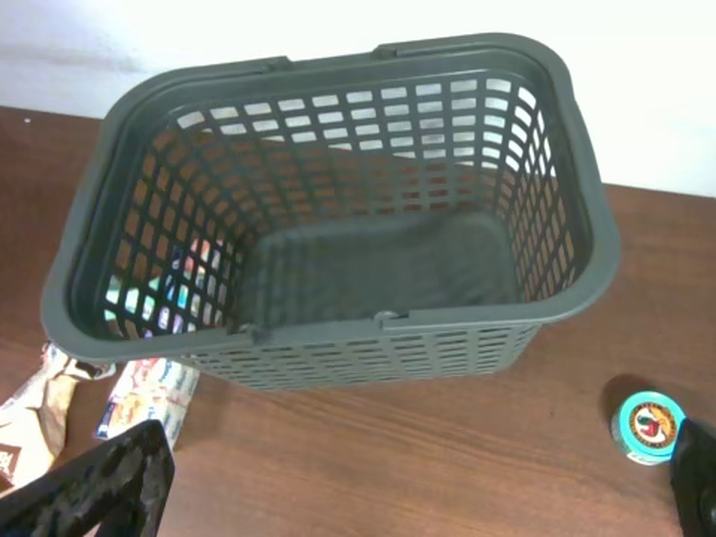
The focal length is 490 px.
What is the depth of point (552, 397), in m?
0.57
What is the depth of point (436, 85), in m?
0.51
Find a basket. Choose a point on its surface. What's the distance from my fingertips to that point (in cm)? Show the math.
Where the fingertips would meet: pixel (424, 444), depth ≈ 9.5 cm
Basket: pixel (342, 225), depth ≈ 68.0 cm
Forward = object depth − fingertip depth = 68.0 − 9.5 = 58.5 cm
Right of the fingertips ≈ -11.6 cm
Down from the fingertips ≈ -9.2 cm
Straight-line distance = √(forward² + right² + down²) = √(58.5² + (-11.6)² + (-9.2)²) = 60.3 cm
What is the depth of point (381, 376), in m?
0.53
